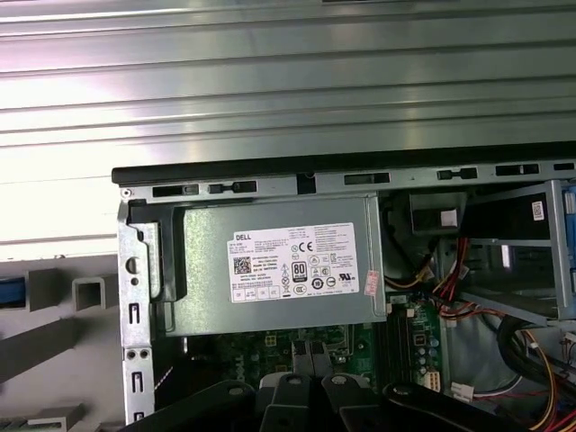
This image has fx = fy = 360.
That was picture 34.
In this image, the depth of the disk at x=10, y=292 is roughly 12.2 inches.
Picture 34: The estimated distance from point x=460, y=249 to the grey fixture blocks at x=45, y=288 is 15.5 inches.
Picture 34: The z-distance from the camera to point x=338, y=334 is 13.7 inches.
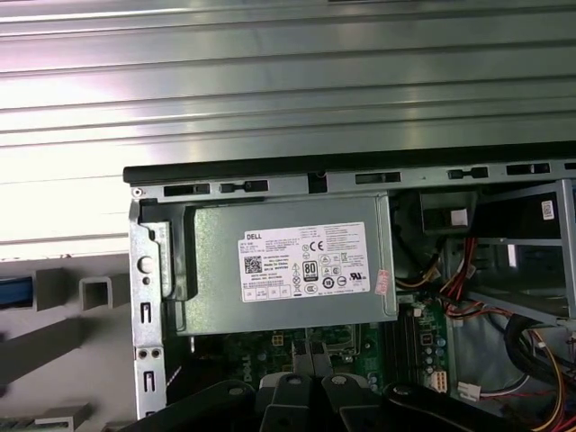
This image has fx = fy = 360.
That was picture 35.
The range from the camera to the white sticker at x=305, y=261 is 8.5 inches.
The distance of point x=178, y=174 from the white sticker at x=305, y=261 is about 3.6 inches.
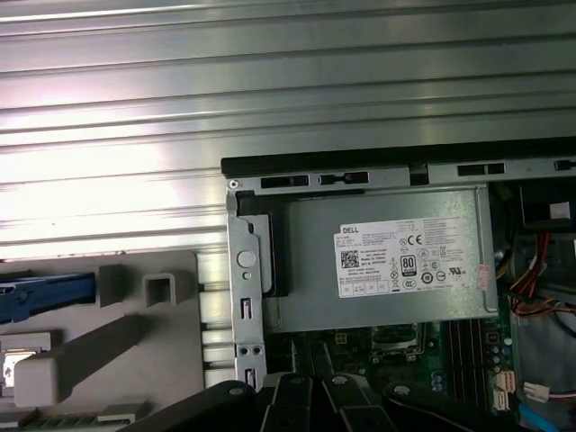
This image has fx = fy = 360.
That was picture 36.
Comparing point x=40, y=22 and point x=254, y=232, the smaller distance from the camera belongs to point x=254, y=232.
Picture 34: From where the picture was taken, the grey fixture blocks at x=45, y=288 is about 13.5 inches away.
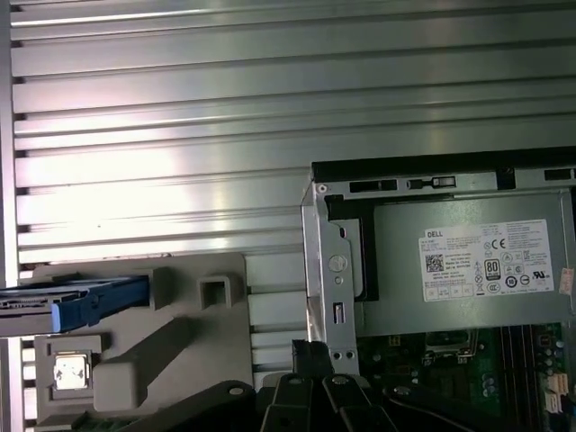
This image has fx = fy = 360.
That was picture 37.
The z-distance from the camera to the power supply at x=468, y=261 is 8.2 inches.
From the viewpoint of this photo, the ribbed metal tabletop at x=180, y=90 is 14.8 inches away.
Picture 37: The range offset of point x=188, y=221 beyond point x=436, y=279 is 6.4 inches.
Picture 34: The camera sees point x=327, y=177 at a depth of 8.2 inches.
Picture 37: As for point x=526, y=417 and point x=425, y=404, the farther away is point x=526, y=417.
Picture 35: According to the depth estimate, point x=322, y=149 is 15.0 inches from the camera.
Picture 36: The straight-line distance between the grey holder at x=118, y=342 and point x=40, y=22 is 13.6 inches.
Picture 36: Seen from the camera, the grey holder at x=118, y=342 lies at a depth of 12.5 inches.
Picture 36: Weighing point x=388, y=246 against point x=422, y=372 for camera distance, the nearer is point x=388, y=246.
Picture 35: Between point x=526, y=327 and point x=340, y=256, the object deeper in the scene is point x=526, y=327.
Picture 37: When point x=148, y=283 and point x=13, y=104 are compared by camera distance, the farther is point x=13, y=104.
